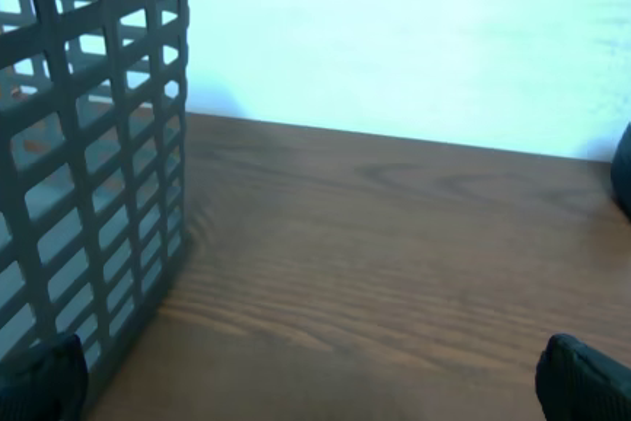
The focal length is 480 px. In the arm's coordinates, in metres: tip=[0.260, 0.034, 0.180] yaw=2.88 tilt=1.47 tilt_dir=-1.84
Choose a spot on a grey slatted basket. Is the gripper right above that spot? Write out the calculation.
Grey slatted basket: at (13, 26)
Spot straight below the gripper: below the image
Offset right in the image ~ -0.100 m
Offset up in the image ~ 0.098 m
Image right, in the arm's axes = (cos(yaw), sin(yaw)) = (cos(2.88), sin(2.88)) = (-0.966, 0.259)
Image up, in the arm's axes = (-sin(yaw), cos(yaw)) = (-0.259, -0.966)
Move = offset right * image right + offset up * image up = -0.100 * (-0.966, 0.259) + 0.098 * (-0.259, -0.966) = (0.071, -0.121) m
Goal = tip + move = (0.260, 0.034) + (0.071, -0.121) = (0.331, -0.087) m
Length of the move = sqrt(0.071**2 + (-0.121)**2) = 0.140 m
Lined up (within 0.02 m)? 0.140 >= 0.02, so no
